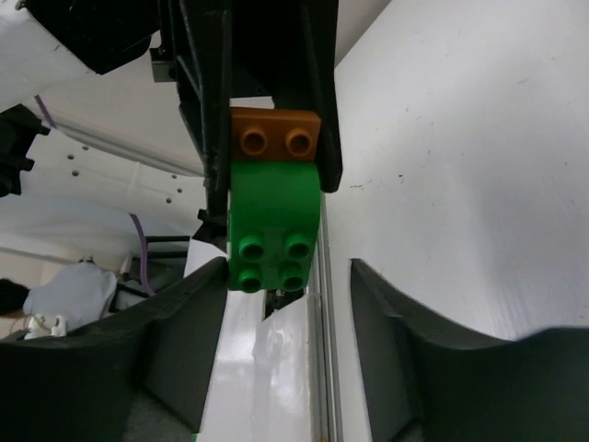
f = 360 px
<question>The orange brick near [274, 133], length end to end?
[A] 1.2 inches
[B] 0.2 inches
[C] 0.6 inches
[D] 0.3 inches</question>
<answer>[A] 1.2 inches</answer>
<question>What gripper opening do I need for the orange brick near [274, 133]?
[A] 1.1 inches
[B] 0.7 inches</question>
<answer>[B] 0.7 inches</answer>
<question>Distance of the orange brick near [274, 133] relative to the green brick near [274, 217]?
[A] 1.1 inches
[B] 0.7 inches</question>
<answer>[A] 1.1 inches</answer>
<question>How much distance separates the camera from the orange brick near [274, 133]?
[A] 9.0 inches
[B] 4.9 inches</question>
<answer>[B] 4.9 inches</answer>
